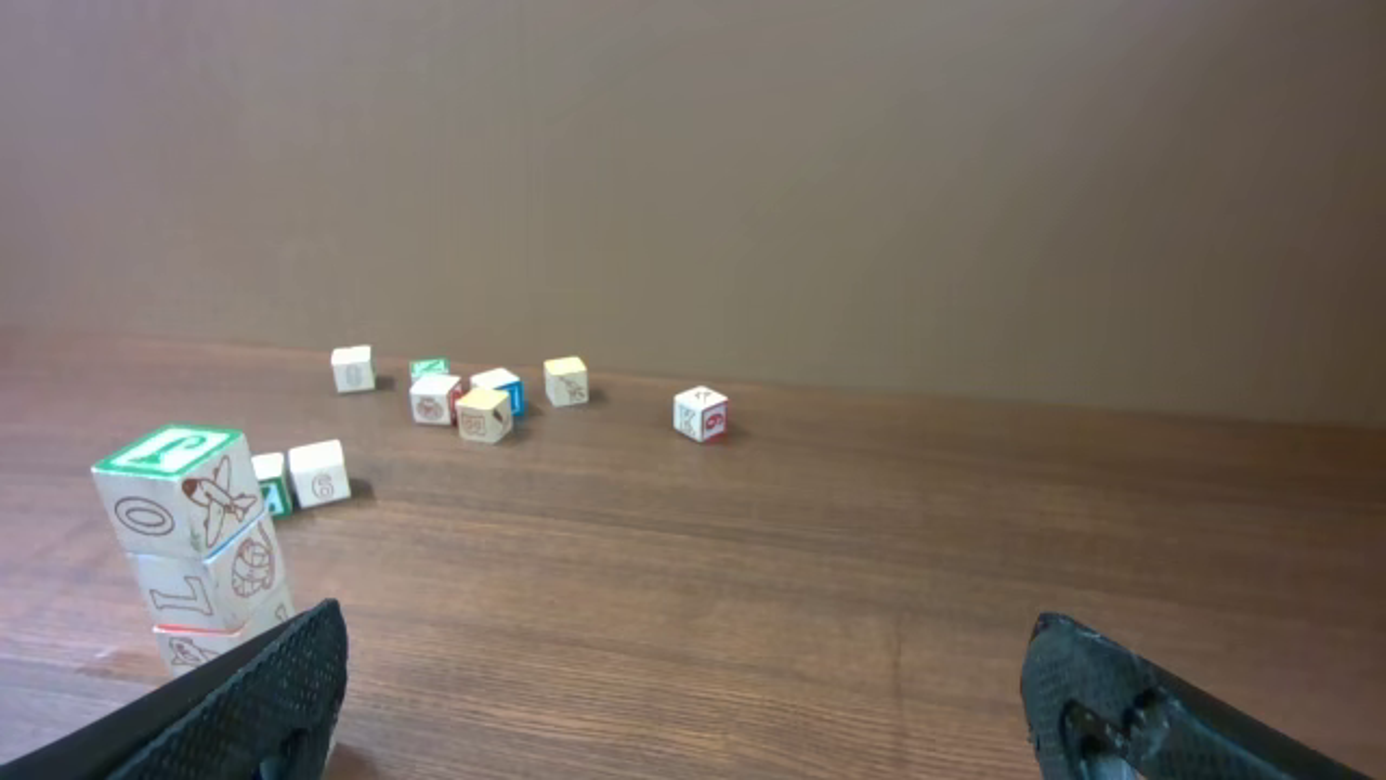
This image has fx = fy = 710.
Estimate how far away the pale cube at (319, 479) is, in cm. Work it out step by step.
Physical size ≈ 3.8 cm
Endpoints: (312, 444), (324, 501)
Size in pixels = sqrt((324 - 312)^2 + (501 - 444)^2) = 58 px
Depth = focal length * physical size / size in pixels = 710 * 3.8 / 58 = 46.5 cm
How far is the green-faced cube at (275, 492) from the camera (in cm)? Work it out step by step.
Physical size ≈ 4.1 cm
Endpoints: (267, 453), (280, 517)
Size in pixels = sqrt((280 - 267)^2 + (517 - 453)^2) = 65 px
Depth = focal length * physical size / size in pixels = 710 * 4.1 / 65 = 44.8 cm
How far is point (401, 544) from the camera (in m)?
0.415
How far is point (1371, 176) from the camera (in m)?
0.514
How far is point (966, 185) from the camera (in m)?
0.553
